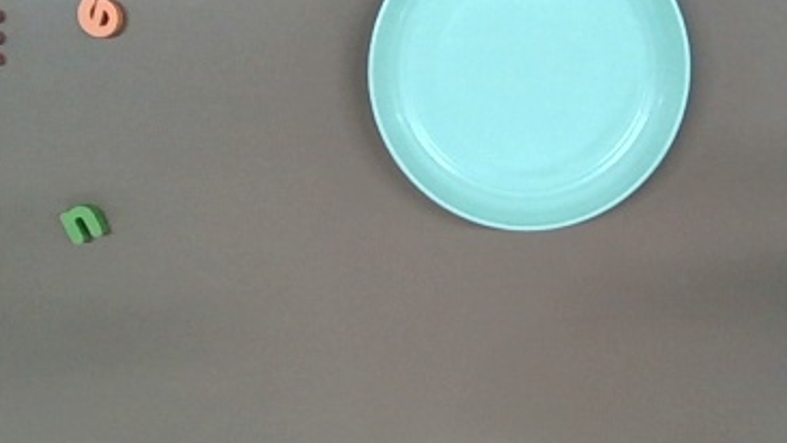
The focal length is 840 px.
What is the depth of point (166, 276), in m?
0.575
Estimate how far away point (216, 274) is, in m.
0.574
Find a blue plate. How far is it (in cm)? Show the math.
Position in the image: (532, 59)
Opposite edges: (368, 69), (689, 69)
Size in pixels = 689 − 368 = 321 px
Physical size ≈ 19.8 cm
Depth = focal length × physical size / size in pixels = 840 × 19.8 / 321 = 51.8 cm
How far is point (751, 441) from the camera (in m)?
0.601
